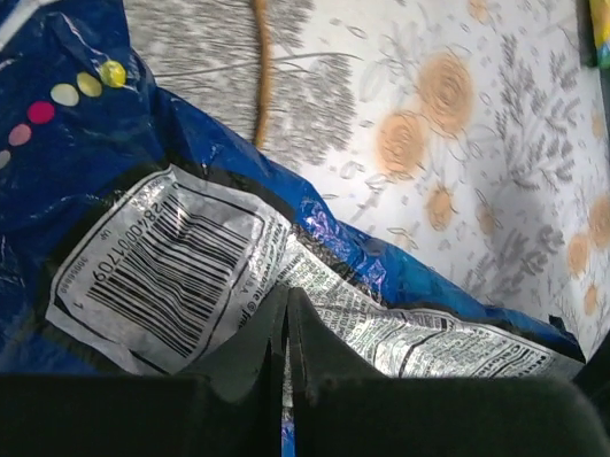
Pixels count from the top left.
Q: Camera-to-chip bag located at (172,264) range? (Unit: cm)
A: 11.8
Q: How far are the chip bag located at (172,264) and the spot at pixel (66,341) from each other? (Unit: cm)
A: 3.1
Q: What distance separates the spot at pixel (265,69) from the camera? (Unit: cm)
A: 16.2
Q: How much greater is the camera distance to the spot at pixel (398,291) than to the spot at pixel (236,177)? (Unit: cm)
A: 4.4
Q: What's the z-distance of the spot at pixel (64,302) from the camera? (Unit: cm)
A: 10.6
Q: For this image, determine the depth of the spot at pixel (66,341). (Unit: cm)
A: 10.6
Q: please estimate depth for the spot at pixel (35,315)
(Unit: cm)
A: 10.3
Q: I'd like the distance from the camera to the spot at pixel (137,5). (Unit: cm)
A: 13.6
